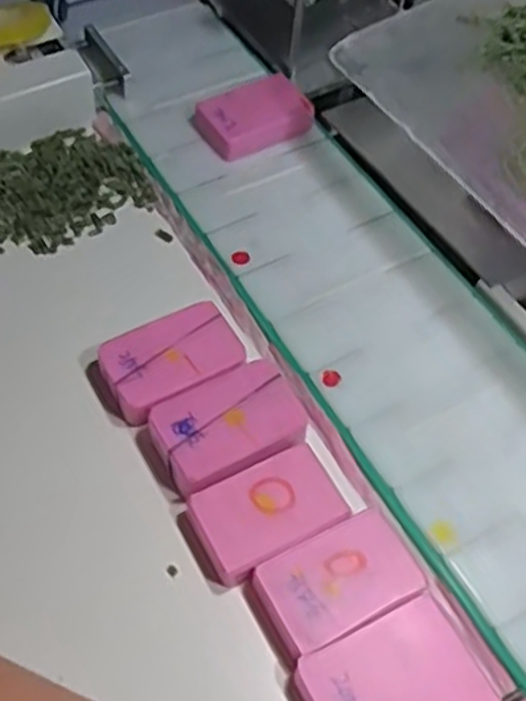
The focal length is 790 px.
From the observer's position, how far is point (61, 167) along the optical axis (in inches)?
19.89

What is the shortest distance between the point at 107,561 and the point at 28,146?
284 millimetres

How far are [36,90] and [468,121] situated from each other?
0.267 meters

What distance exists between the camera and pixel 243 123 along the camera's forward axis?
0.517 m

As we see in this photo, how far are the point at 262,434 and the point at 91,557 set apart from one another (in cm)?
10.4

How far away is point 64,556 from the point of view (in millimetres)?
387

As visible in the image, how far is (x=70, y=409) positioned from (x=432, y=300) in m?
0.214

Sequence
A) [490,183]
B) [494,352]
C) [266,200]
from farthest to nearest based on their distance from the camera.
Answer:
[266,200]
[494,352]
[490,183]

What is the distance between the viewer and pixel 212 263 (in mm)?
475

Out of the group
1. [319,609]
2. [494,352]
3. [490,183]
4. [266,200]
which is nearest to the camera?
[319,609]

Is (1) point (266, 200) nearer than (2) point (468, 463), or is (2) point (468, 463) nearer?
(2) point (468, 463)

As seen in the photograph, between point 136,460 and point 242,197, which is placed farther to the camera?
point 242,197

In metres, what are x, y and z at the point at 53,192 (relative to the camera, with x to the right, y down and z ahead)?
(-0.133, -0.100, 0.495)

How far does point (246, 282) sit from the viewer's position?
467 mm

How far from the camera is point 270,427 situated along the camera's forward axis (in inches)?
15.31

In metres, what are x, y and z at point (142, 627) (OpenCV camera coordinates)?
(-0.057, 0.129, 0.363)

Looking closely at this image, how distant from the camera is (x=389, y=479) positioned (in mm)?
397

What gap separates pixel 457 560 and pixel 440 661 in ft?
0.171

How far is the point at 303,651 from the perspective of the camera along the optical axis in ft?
1.106

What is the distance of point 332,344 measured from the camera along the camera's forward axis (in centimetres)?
44.0

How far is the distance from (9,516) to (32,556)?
2.7 cm

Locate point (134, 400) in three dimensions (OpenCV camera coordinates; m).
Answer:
(-0.066, 0.025, 0.398)

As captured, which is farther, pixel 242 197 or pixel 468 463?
pixel 242 197
